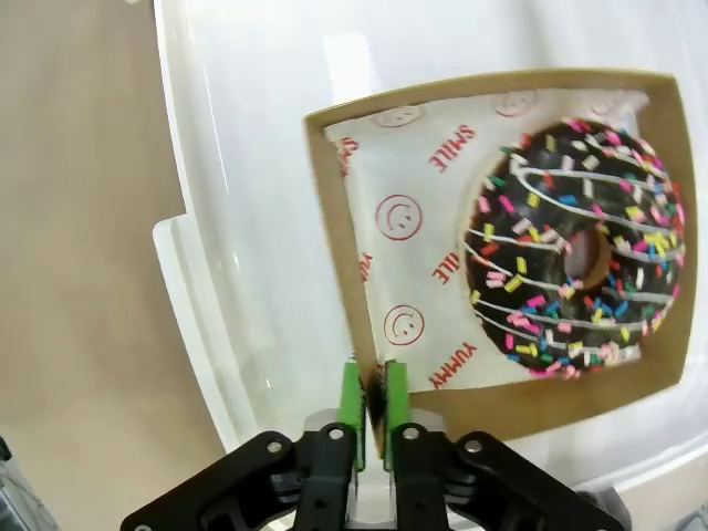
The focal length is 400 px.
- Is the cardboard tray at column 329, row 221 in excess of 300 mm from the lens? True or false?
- False
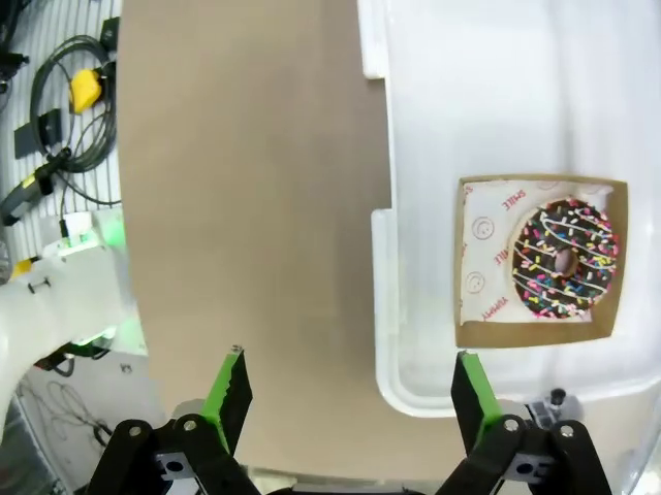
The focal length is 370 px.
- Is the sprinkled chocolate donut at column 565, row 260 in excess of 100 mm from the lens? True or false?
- True
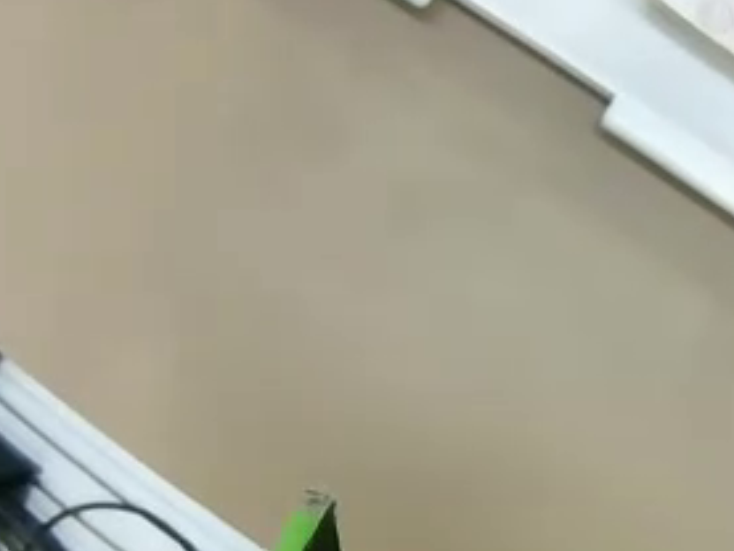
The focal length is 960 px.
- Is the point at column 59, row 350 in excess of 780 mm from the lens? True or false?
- False
